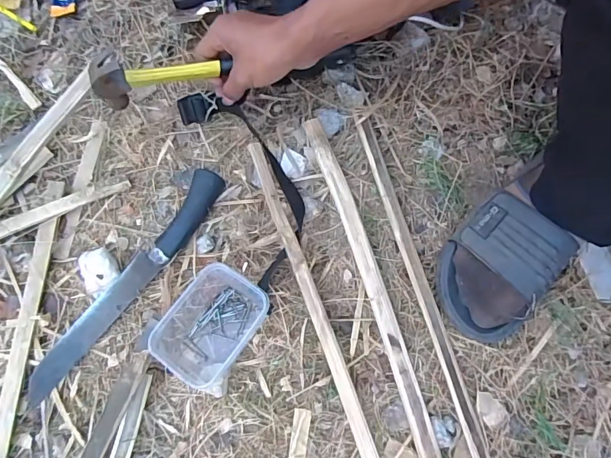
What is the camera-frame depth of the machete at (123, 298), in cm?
45.7
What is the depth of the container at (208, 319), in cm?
42.5
